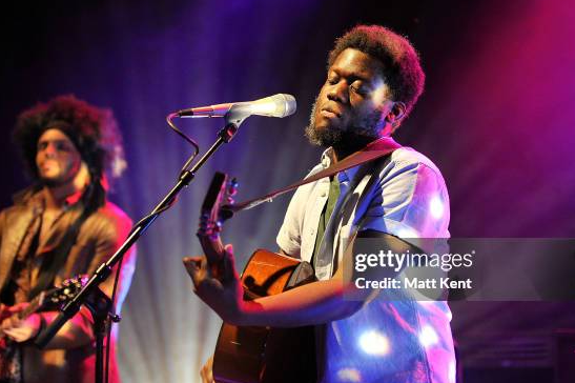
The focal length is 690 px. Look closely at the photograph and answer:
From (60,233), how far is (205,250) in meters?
3.08

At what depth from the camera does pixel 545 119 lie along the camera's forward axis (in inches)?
212

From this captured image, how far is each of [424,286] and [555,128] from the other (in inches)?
133

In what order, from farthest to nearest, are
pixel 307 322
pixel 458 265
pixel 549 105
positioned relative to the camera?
pixel 549 105
pixel 458 265
pixel 307 322

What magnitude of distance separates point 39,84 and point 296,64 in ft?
7.69

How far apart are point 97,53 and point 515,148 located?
3.71 m

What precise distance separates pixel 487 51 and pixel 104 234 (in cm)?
331

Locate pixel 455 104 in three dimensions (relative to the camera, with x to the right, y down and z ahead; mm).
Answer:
(1364, -703, 5602)

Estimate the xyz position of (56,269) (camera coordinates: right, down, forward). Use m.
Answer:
(-1.56, 0.53, 4.64)

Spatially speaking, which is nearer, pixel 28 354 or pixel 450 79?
pixel 28 354

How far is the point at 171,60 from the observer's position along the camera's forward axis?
20.2 ft

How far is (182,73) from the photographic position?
6116 millimetres

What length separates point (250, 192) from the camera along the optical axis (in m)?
5.97

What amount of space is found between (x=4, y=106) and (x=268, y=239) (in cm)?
270

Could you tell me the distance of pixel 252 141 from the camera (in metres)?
5.92

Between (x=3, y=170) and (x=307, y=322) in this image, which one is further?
(x=3, y=170)

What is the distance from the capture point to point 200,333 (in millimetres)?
5955

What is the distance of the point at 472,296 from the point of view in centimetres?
525

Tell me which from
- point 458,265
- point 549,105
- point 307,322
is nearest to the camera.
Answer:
point 307,322

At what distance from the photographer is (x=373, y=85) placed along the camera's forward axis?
9.48 feet

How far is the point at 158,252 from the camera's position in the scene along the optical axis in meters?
6.02

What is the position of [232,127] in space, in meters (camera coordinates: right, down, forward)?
(-0.22, -0.26, 2.83)

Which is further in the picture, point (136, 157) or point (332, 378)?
point (136, 157)
